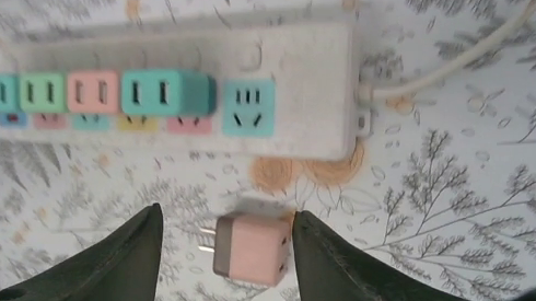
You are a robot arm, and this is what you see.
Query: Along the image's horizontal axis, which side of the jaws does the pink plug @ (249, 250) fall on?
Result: right
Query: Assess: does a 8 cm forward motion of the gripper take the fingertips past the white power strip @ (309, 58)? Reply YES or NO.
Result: NO.
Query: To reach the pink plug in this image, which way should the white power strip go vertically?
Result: down
